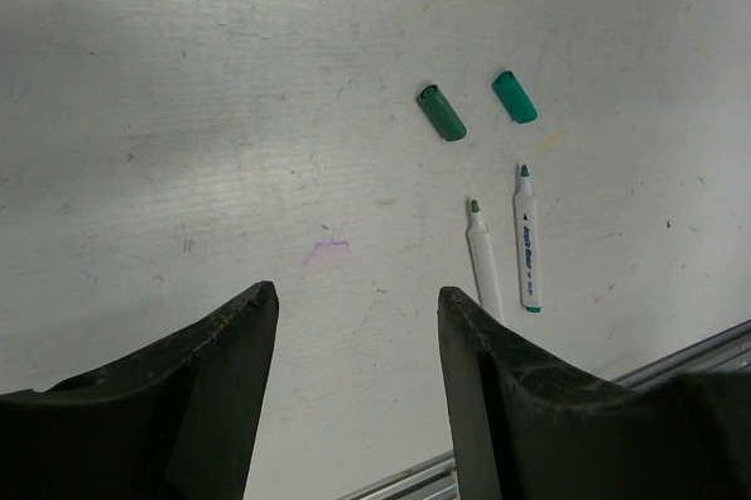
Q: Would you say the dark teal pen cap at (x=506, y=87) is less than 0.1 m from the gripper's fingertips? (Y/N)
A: N
